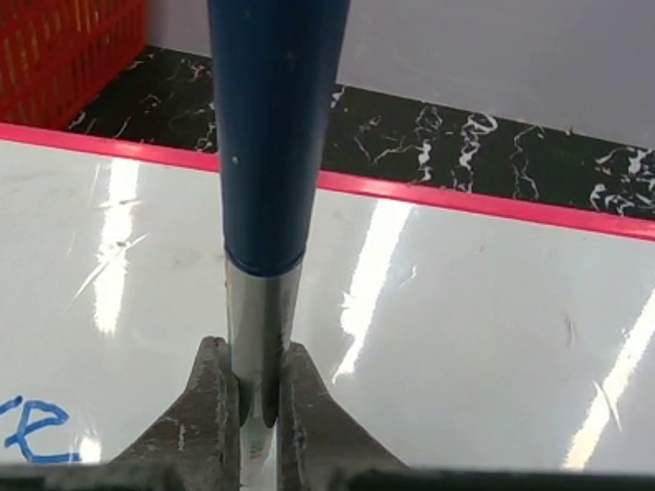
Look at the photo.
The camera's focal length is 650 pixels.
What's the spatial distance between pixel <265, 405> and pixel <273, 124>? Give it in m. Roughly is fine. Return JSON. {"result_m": 0.08}
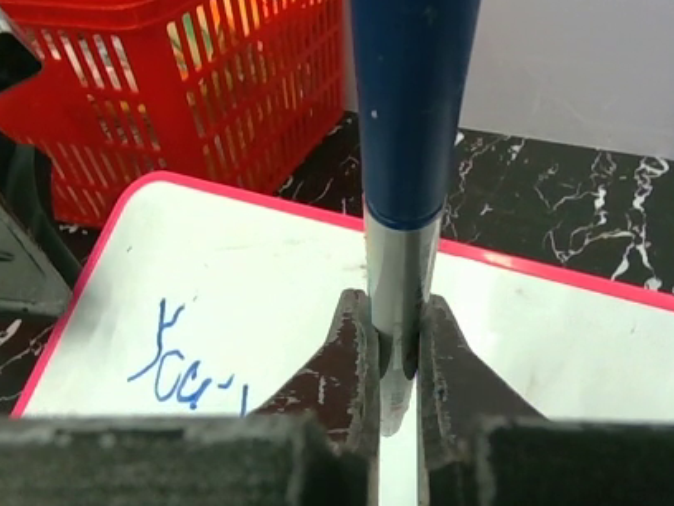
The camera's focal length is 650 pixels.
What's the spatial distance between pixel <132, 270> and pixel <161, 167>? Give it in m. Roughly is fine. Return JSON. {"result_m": 0.18}
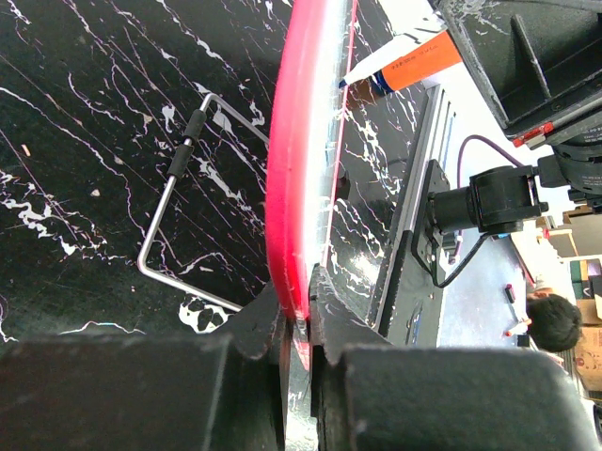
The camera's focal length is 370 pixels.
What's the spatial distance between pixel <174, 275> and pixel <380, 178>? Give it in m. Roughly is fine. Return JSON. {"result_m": 0.32}
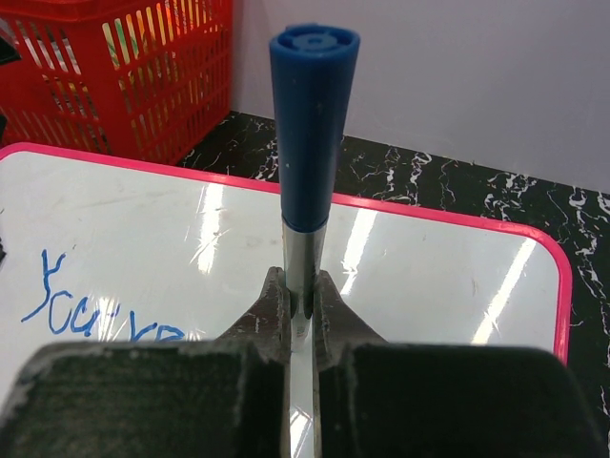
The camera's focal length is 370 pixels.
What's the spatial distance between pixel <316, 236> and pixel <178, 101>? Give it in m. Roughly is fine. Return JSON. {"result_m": 0.47}
